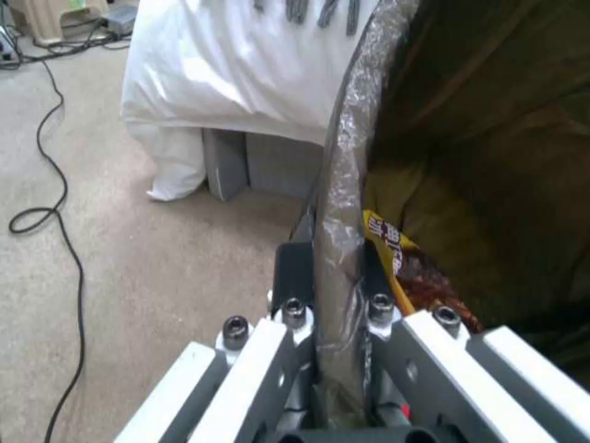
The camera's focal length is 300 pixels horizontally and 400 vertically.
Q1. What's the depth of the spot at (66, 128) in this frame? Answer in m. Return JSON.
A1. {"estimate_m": 1.026}

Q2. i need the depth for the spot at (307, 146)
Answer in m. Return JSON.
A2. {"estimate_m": 0.760}

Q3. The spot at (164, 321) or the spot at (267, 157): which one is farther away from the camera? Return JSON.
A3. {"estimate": "spot at (267, 157)"}

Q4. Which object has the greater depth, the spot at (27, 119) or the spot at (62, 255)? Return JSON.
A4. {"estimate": "spot at (27, 119)"}

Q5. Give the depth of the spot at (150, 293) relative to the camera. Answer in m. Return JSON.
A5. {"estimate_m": 0.655}

